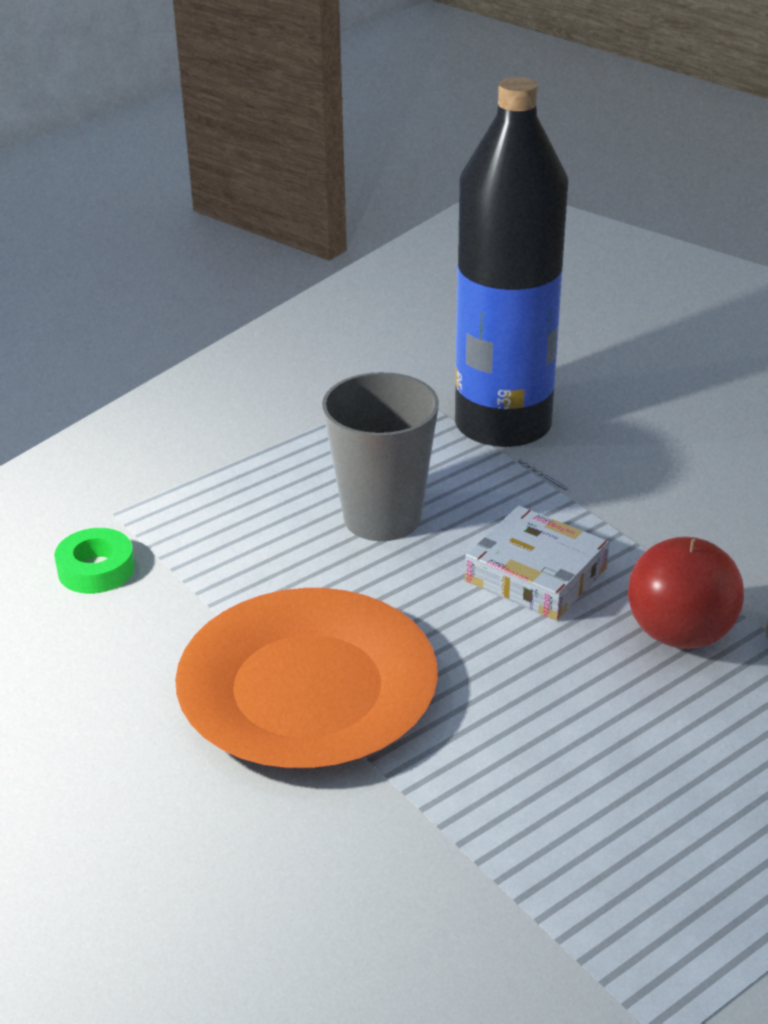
depth of the plate at <306, 677>
Give it in cm. Leave out the unit.
Answer: 104.6
Pick the nearer of the spot at pixel <564, 158> and the bottle at <509, 275>.
Answer: bottle at <509, 275>
From where this photo was taken, how far away is the cup at <381, 461>, in cm? Leave out the unit.
Answer: 111.9
Are the camera and the spot at pixel <532, 95> separated by more than 60 centimeters?
Answer: Yes.
depth from camera for the spot at pixel <396, 163>
Give it in cm. Leave out the unit.
Answer: 373.1
